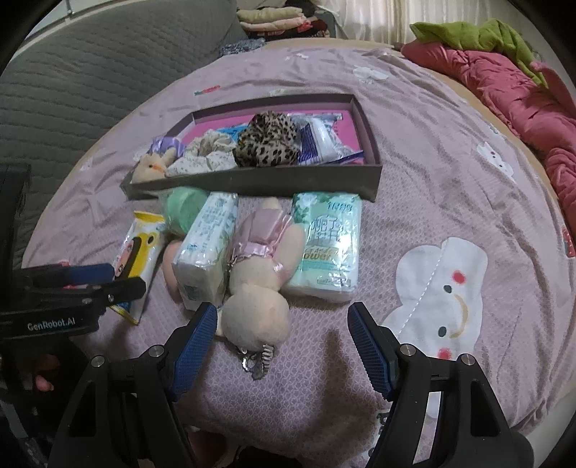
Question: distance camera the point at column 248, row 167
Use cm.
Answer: 18.2cm

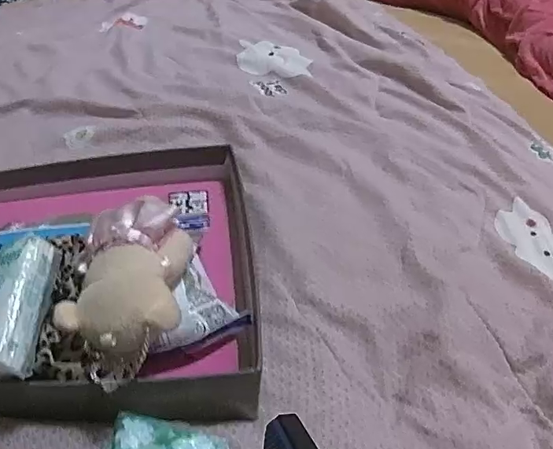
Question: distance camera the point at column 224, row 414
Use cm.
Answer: 22.5cm

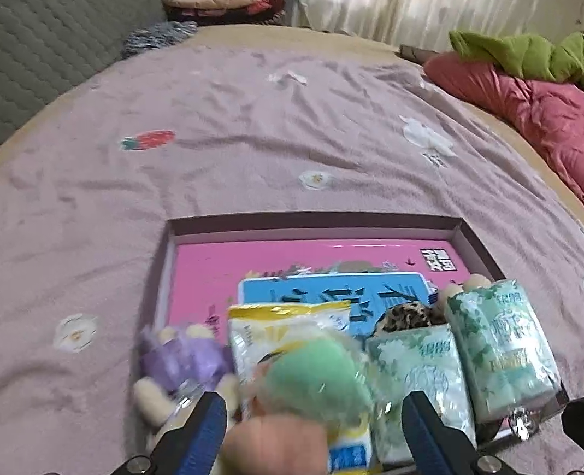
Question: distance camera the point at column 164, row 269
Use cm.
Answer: 26.3cm

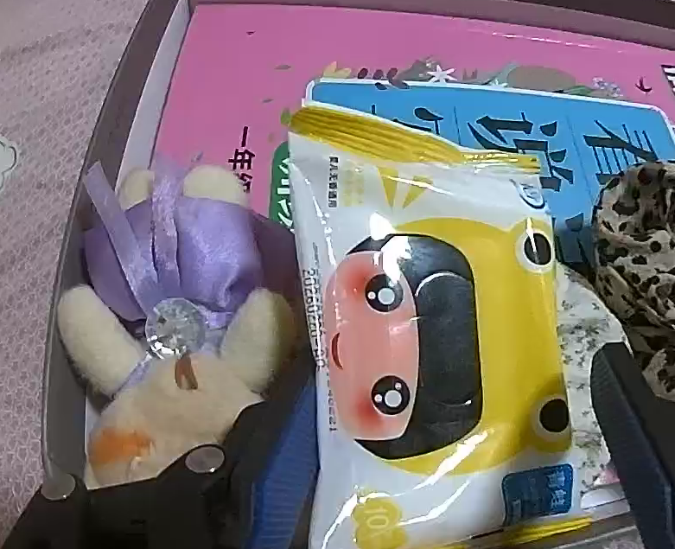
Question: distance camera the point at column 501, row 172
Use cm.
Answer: 13.0cm

